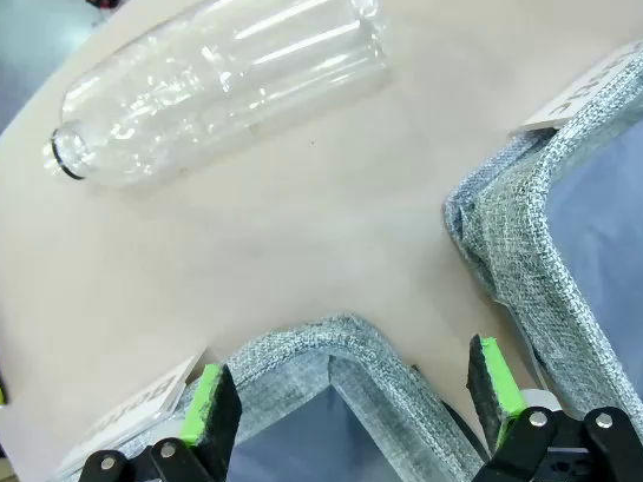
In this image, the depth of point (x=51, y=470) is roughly 283 mm.
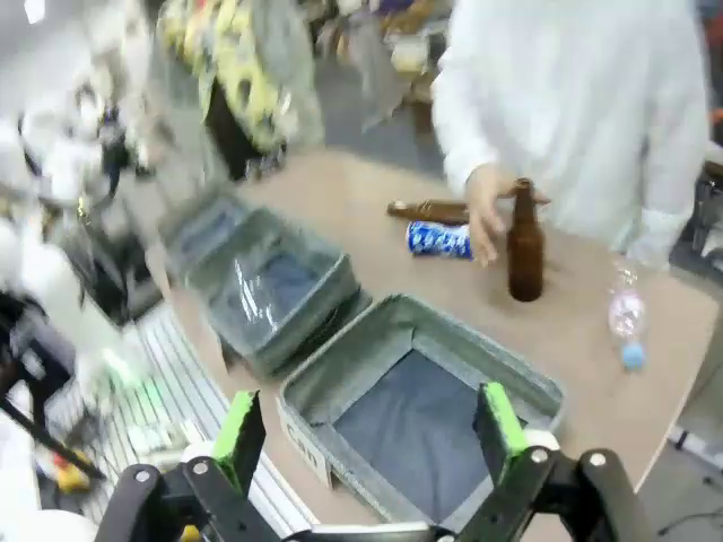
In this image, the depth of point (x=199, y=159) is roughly 1322 mm.
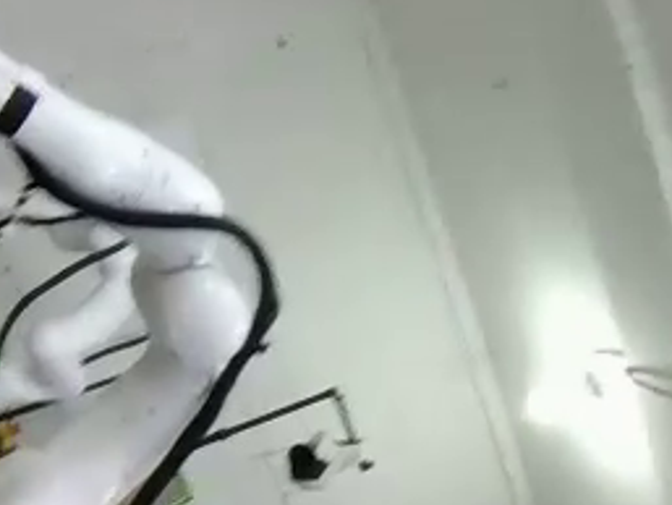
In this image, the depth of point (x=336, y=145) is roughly 4192 mm.
